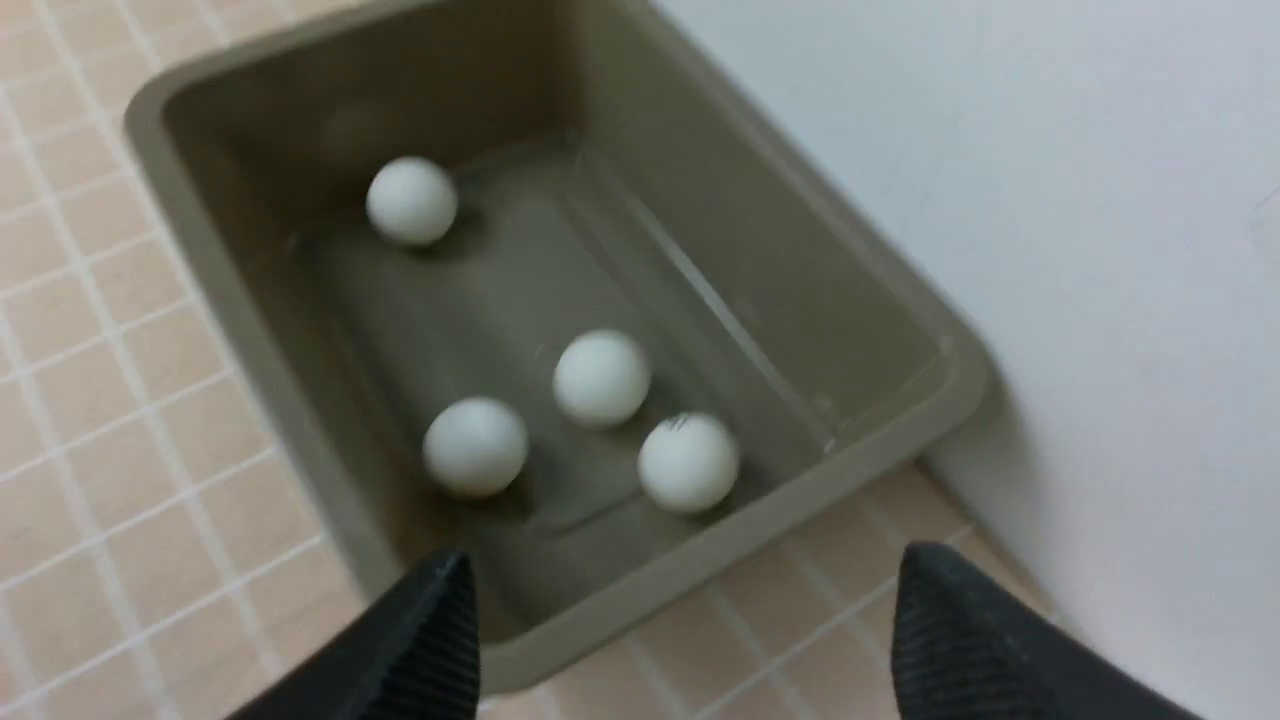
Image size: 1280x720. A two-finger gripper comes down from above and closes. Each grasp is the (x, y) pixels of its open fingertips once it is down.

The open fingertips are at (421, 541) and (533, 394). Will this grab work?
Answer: No

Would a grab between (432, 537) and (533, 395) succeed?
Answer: No

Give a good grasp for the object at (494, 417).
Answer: [[432, 398], [532, 536]]

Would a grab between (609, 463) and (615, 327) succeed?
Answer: Yes

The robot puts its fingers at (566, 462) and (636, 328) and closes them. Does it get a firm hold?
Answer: Yes

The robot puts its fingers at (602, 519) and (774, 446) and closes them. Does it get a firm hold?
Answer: Yes

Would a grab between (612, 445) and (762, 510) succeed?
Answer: No

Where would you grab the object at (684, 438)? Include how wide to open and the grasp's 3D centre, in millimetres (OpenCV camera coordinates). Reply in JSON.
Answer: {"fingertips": [[613, 495], [756, 452]], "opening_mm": 64, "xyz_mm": [11, 41, 382]}

